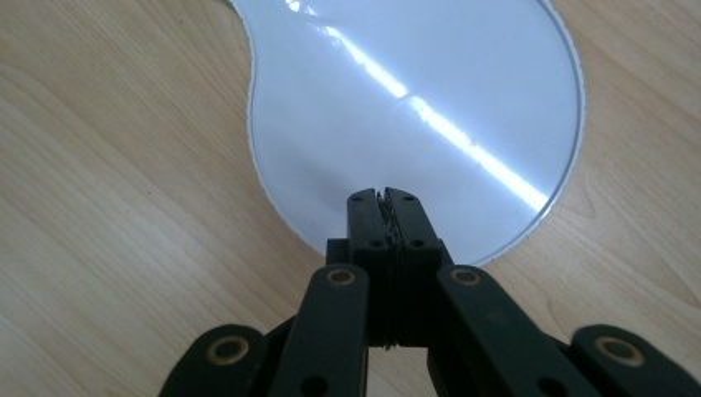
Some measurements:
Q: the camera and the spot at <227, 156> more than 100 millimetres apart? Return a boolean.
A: true
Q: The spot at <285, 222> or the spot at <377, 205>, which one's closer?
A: spot at <377, 205>
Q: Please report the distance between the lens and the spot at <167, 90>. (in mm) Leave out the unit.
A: 208
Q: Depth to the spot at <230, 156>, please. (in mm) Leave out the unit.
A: 208
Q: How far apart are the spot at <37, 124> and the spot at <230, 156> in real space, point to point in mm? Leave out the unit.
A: 127
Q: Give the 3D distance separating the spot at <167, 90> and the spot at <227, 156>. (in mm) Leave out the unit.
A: 52
